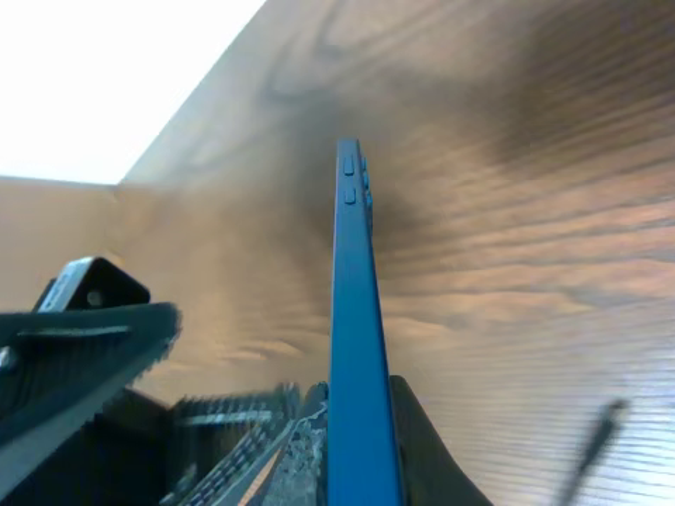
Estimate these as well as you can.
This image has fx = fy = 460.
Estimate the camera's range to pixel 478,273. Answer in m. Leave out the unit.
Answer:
0.272
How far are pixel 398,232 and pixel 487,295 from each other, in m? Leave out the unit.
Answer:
0.079
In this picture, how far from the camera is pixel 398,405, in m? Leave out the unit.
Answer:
0.079
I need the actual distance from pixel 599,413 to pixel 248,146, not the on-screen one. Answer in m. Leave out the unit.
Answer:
0.385
